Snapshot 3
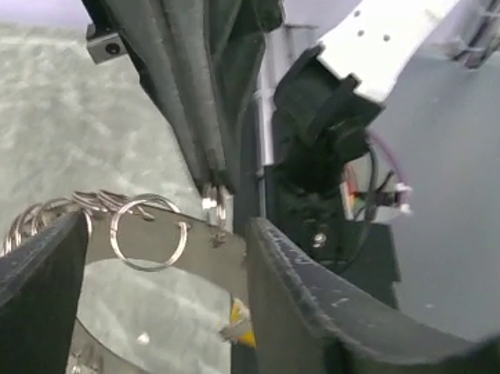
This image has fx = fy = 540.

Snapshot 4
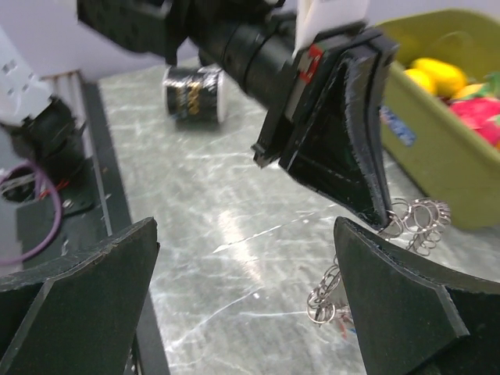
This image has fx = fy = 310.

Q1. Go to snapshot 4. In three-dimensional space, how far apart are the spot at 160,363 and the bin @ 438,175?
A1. 47.1 centimetres

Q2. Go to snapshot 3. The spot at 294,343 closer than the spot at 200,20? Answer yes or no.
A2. yes

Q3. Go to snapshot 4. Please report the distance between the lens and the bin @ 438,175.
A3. 46.7 centimetres

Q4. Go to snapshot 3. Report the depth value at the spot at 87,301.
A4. 45.7 centimetres

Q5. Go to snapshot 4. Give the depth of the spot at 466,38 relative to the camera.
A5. 60.2 centimetres

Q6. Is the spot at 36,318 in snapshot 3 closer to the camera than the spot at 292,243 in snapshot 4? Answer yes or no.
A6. yes

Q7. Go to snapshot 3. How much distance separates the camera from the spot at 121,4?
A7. 15.1 centimetres

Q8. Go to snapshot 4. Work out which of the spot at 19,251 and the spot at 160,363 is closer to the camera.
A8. the spot at 160,363

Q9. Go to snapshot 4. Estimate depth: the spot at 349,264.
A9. 12.7 centimetres

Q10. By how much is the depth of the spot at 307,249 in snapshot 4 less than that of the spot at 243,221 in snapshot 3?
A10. 7.8 centimetres

